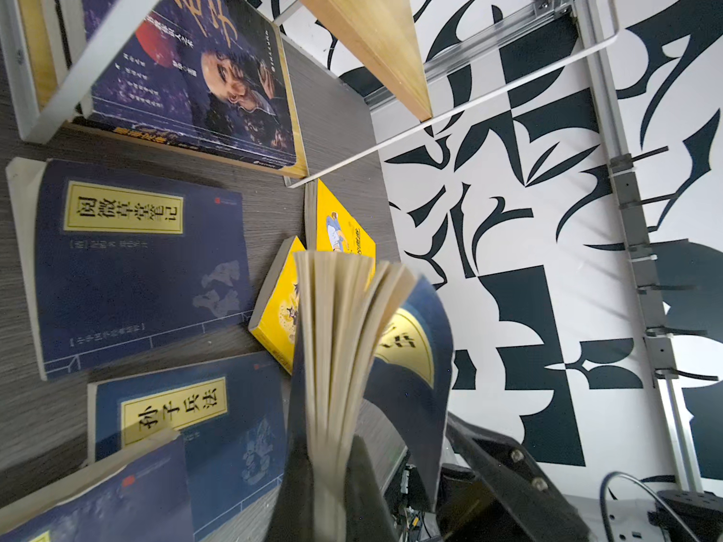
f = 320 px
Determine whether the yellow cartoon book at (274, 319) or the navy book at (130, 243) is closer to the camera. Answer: the navy book
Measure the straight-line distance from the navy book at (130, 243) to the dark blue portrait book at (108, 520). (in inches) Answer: approx 6.7 in
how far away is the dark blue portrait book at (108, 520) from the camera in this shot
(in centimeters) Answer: I'd estimate 19.7 cm.
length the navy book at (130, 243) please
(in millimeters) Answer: Estimated 180 mm.
